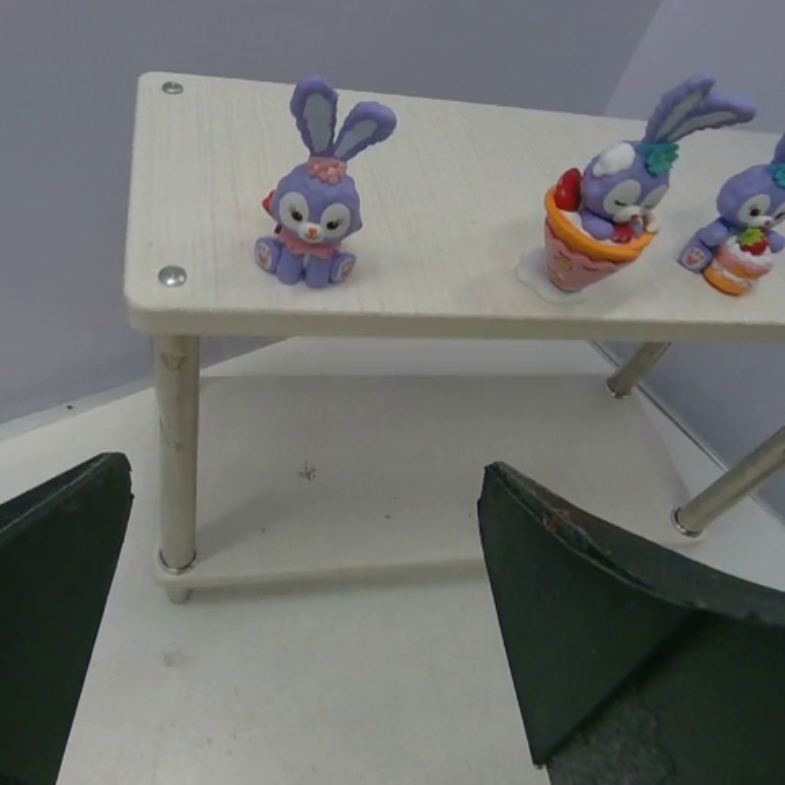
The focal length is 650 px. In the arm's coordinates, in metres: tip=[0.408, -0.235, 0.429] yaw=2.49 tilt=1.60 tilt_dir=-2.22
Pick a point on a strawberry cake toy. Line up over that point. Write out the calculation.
Strawberry cake toy: at (731, 252)
Going straight down, the gripper lands at: (270, 592)
Error right in the picture ≈ 0.221 m
Error up in the picture ≈ 0.189 m
Picture right, in the arm's axes = (cos(yaw), sin(yaw)) = (cos(2.49), sin(2.49)) = (-0.795, 0.606)
Picture up, in the arm's axes = (-sin(yaw), cos(yaw)) = (-0.606, -0.795)
Move = error right × picture right + error up × picture up = 0.221 × (-0.795, 0.606) + 0.189 × (-0.606, -0.795) = (-0.290, -0.016) m
Goal = tip + move = (0.408, -0.235) + (-0.290, -0.016) = (0.118, -0.251) m
Length of the move = √((-0.290)² + (-0.016)²) = 0.290 m
Lined up to begin with (within 0.02 m)? 0.290 ≥ 0.02, so no
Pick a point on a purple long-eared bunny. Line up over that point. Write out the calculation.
Purple long-eared bunny: at (627, 179)
Going straight down, the gripper lands at: (270, 592)
Error right in the picture ≈ 0.125 m
Error up in the picture ≈ 0.151 m
Picture right, in the arm's axes = (cos(yaw), sin(yaw)) = (cos(2.49), sin(2.49)) = (-0.795, 0.606)
Picture up, in the arm's axes = (-sin(yaw), cos(yaw)) = (-0.606, -0.795)
Move = error right × picture right + error up × picture up = 0.125 × (-0.795, 0.606) + 0.151 × (-0.606, -0.795) = (-0.191, -0.044) m
Goal = tip + move = (0.408, -0.235) + (-0.191, -0.044) = (0.217, -0.279) m
Length of the move = √((-0.191)² + (-0.044)²) = 0.196 m
Lined up to begin with (within 0.02 m)? 0.196 ≥ 0.02, so no
